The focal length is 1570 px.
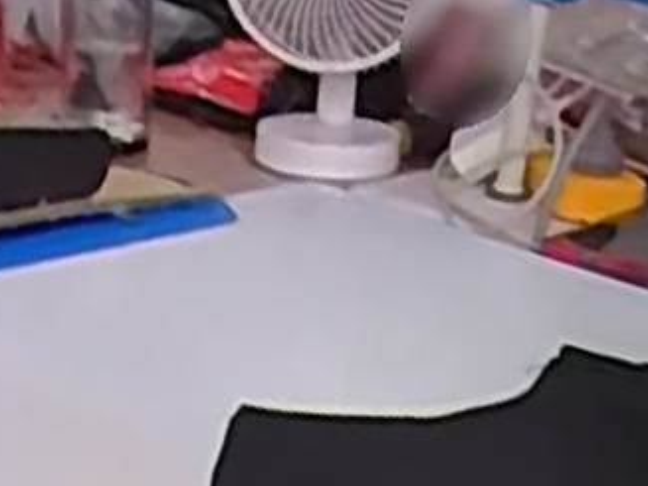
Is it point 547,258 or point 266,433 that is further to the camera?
point 547,258

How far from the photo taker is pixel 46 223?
856 mm

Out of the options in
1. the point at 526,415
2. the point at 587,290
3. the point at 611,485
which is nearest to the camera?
the point at 611,485

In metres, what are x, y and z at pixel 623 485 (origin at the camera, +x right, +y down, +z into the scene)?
(0.112, 0.091, 0.589)

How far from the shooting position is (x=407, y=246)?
3.262ft

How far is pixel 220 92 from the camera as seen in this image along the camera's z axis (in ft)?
4.057

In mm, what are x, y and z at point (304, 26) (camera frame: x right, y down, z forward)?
(-13, -143, 1046)

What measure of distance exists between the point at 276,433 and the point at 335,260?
0.382m

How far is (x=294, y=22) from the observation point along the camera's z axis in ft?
3.427

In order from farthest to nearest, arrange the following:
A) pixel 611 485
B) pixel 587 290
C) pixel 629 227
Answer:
pixel 629 227, pixel 587 290, pixel 611 485

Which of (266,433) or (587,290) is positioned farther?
(587,290)

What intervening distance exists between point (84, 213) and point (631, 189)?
338 mm

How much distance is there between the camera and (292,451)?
62.4 cm

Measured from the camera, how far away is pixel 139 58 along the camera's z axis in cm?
111.9

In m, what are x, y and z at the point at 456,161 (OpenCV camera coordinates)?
(0.089, -0.054, 1.052)

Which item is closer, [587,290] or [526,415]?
[526,415]

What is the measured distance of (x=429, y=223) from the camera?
3.219 ft

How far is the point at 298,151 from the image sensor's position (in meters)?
1.069

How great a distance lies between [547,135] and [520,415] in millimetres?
371

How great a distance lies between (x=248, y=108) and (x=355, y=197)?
23.9 cm

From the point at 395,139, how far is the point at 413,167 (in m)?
0.030

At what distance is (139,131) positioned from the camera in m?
1.168

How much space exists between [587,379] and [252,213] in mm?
365
